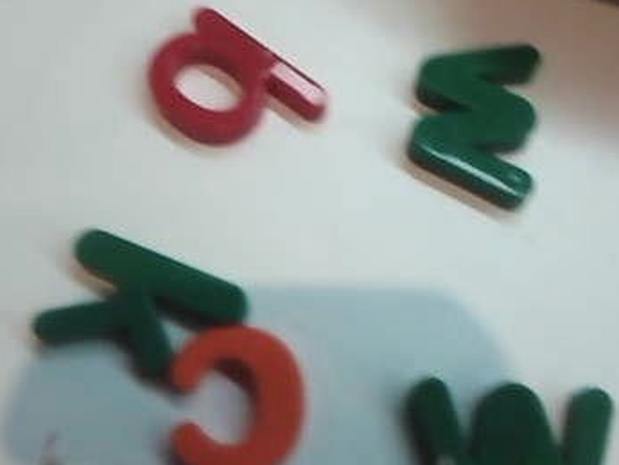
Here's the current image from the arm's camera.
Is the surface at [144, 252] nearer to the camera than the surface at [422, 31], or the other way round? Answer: The surface at [144, 252].
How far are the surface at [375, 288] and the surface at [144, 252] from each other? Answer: Just about 4 cm.
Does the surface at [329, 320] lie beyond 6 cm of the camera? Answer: Yes.
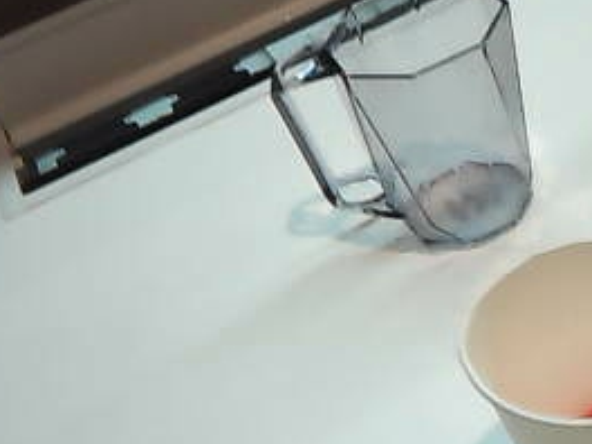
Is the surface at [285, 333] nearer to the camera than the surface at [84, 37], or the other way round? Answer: The surface at [285, 333].
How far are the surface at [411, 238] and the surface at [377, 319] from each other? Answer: Just about 5 cm.
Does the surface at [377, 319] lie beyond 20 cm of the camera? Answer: Yes.
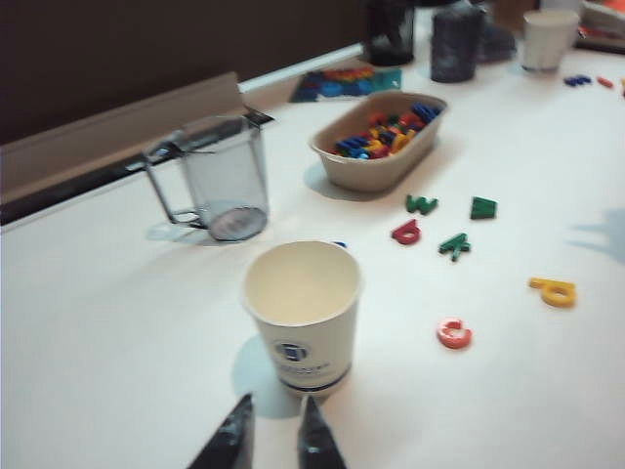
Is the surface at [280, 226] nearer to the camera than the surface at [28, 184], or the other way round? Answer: The surface at [280, 226].
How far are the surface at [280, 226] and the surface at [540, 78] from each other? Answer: Just about 51 cm.
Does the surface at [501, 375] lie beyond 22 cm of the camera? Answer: Yes.
